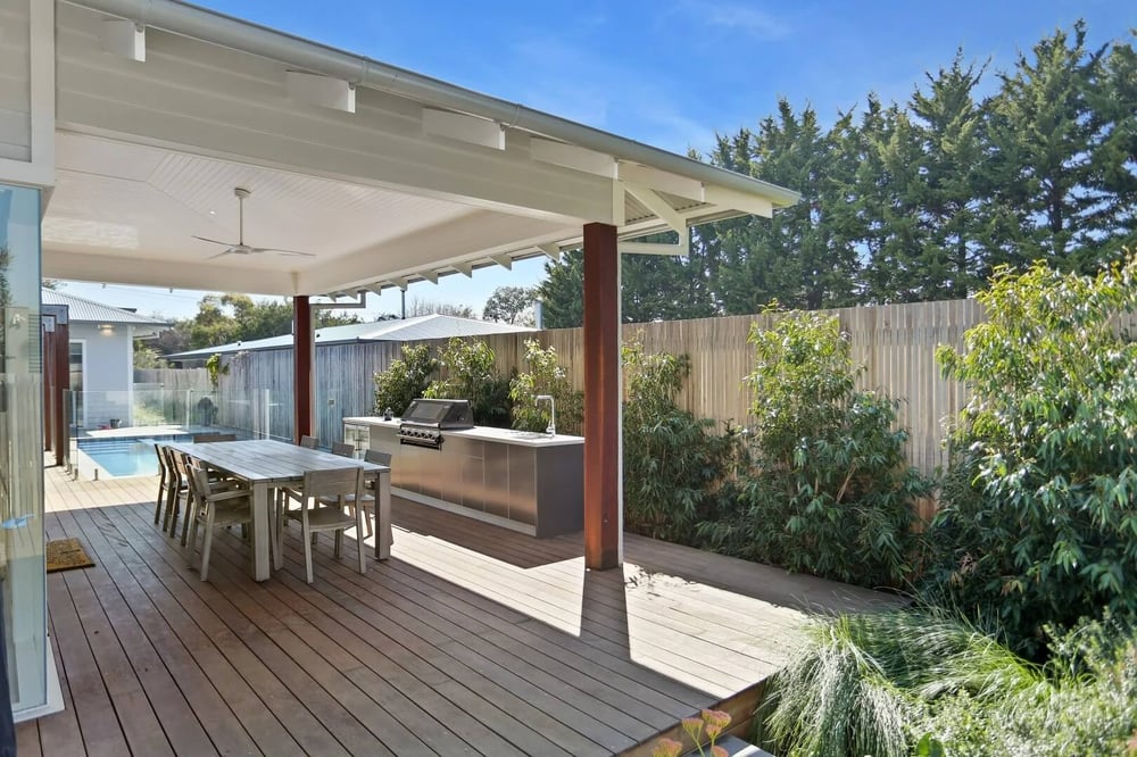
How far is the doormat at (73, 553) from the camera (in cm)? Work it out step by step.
Edge pixels: (46, 563), (95, 563)
Physical size ≈ 36.4 cm
Size in the image = 95 − 46 = 49 px
Focal length ≈ 700 px
Depth = focal length × physical size ÷ size in the image = 700 × 36.4 ÷ 49 = 520.0 cm
